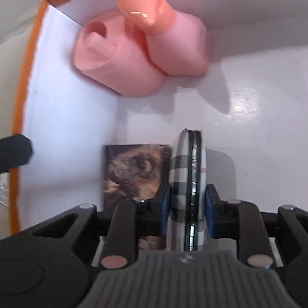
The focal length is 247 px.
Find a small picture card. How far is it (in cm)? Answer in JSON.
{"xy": [136, 169], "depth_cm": 18.8}
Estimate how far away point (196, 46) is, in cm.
18.0
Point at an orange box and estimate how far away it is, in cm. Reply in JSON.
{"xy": [26, 93], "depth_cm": 14.0}
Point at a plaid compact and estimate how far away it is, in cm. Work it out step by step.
Pixel: (187, 173)
Opposite edges: (170, 189), (205, 191)
Span in the image = sqrt((205 - 170)^2 + (191 - 189)^2) = 35 px
Real span: about 1.8 cm
Depth = focal length * real span / span in the image = 247 * 1.8 / 35 = 12.7 cm
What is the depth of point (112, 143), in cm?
22.5
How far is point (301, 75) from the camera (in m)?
0.176
